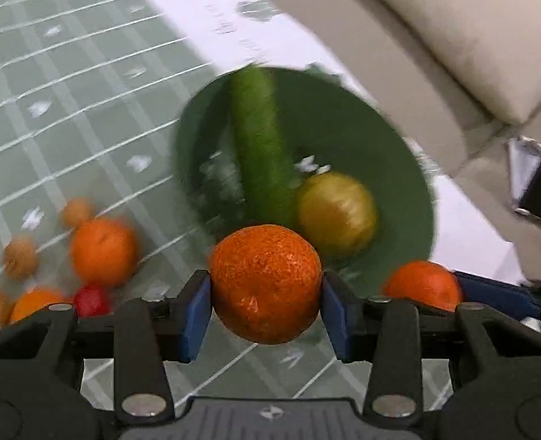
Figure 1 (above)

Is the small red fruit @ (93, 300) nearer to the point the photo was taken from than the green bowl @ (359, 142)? yep
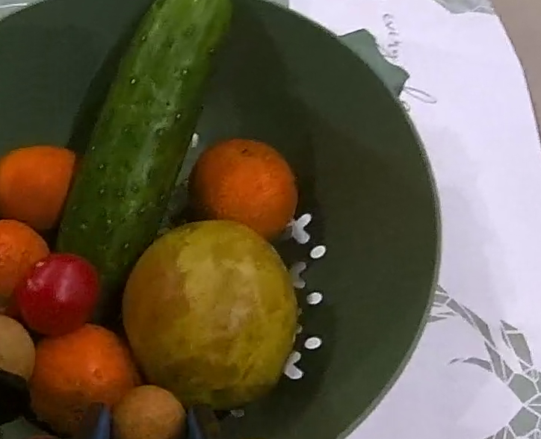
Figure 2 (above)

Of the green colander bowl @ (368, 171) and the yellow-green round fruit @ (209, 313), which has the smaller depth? the yellow-green round fruit
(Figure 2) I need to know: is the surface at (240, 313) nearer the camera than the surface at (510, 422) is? yep
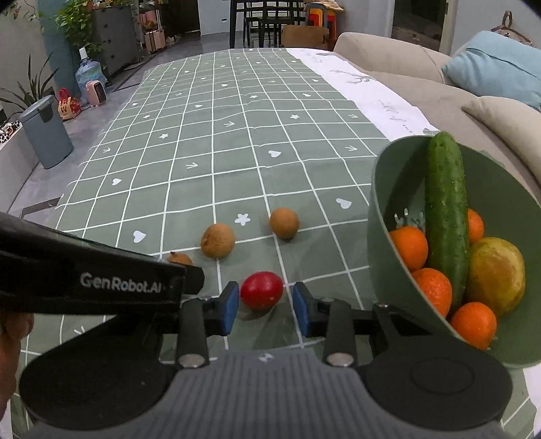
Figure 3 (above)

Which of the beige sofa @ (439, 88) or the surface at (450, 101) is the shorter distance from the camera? the surface at (450, 101)
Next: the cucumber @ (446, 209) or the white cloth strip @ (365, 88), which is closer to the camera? the cucumber
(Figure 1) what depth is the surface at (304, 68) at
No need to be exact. 45 cm
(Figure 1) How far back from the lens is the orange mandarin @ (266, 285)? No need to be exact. 14 cm
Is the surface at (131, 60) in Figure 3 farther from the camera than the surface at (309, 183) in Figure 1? yep
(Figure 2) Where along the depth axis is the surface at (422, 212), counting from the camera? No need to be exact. 18 cm
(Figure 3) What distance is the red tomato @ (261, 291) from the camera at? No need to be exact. 16 cm
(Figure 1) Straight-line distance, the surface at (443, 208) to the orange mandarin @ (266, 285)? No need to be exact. 34 cm
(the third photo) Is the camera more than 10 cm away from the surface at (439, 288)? yep
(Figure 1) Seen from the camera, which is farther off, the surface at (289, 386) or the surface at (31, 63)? the surface at (31, 63)
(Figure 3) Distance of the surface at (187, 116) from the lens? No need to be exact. 37 cm
